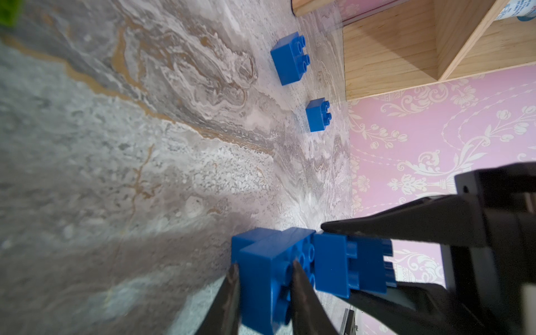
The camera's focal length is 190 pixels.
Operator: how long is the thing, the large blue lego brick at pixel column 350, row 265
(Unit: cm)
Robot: 4.8
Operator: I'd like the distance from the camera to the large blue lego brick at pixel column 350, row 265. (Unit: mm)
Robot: 118
